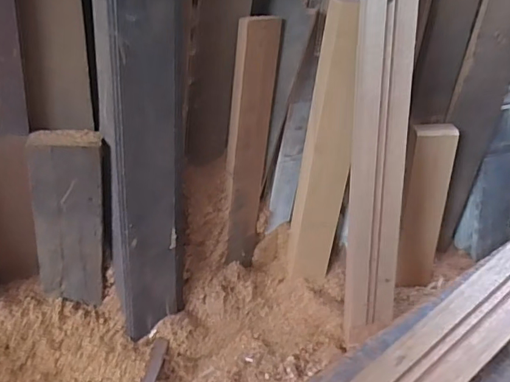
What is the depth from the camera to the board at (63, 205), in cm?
95.2
